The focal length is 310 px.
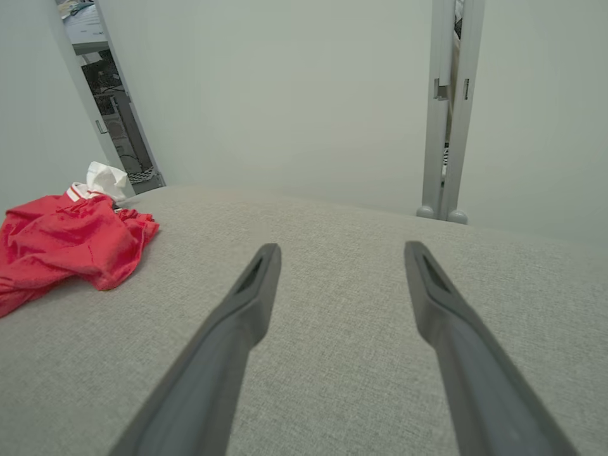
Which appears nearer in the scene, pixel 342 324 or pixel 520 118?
pixel 342 324

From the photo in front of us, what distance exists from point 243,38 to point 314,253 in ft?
2.04

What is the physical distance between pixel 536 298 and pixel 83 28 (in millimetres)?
1519

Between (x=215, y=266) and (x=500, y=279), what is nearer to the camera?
(x=500, y=279)

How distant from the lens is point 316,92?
0.69 metres

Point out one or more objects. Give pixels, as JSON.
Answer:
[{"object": "garment", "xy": [59, 246]}]

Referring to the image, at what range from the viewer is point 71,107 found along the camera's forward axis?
790mm

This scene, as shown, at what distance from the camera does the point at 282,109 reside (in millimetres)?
766

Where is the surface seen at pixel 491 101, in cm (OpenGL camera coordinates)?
(33.0, 22.3, -51.8)

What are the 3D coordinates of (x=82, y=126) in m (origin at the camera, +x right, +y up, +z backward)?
(-0.560, 0.257, -0.817)

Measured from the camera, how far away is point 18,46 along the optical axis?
0.69 metres

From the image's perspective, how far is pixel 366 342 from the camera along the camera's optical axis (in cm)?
23.2

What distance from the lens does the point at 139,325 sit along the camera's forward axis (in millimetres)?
288

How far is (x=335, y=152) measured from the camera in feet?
2.44

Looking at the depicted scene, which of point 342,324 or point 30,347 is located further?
point 30,347

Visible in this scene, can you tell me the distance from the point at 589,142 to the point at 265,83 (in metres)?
0.67

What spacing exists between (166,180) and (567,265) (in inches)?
47.12

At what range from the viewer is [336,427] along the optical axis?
0.18 meters
